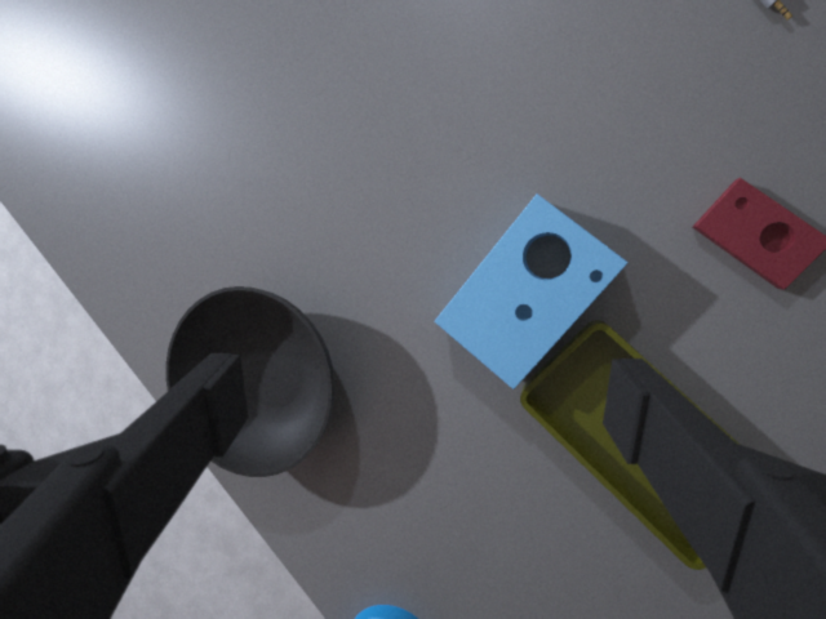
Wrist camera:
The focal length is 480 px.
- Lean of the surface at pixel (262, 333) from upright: 86 deg
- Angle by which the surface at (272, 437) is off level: 37 deg
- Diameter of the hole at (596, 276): 0.01 metres
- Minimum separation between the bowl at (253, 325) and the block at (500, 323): 0.09 metres
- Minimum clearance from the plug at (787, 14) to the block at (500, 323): 0.17 metres
